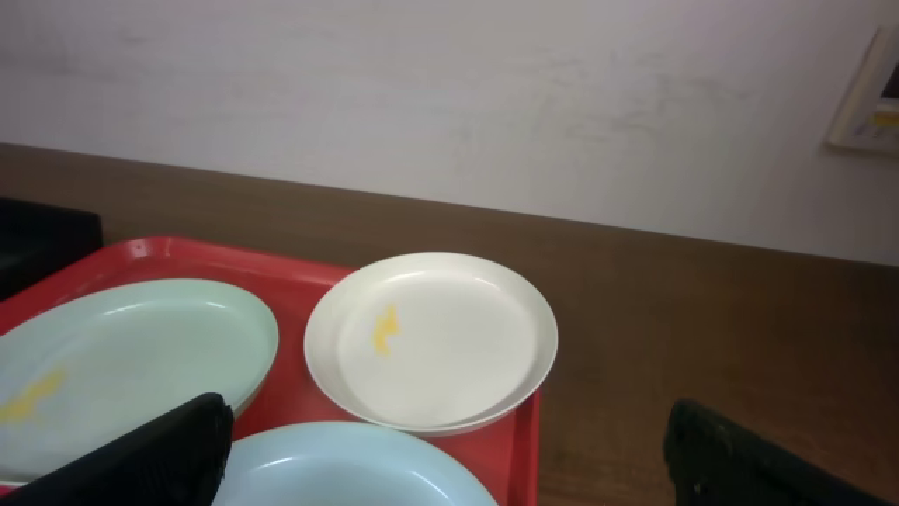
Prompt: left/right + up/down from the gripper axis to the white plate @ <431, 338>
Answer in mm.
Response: Go 12 mm to the left and 139 mm down.

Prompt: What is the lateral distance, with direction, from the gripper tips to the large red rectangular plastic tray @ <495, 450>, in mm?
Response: Roughly 30 mm to the right.

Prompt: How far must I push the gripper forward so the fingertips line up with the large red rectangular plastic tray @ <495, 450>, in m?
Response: Something like 0.135 m.

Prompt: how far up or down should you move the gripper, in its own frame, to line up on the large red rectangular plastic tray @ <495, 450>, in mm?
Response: Go 159 mm down.

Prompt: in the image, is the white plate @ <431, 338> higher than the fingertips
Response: Yes.

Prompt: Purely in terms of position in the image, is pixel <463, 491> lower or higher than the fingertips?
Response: In the image, pixel <463, 491> appears lower than the fingertips.

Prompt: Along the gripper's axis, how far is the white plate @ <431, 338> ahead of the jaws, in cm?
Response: About 22.6 cm along the axis.

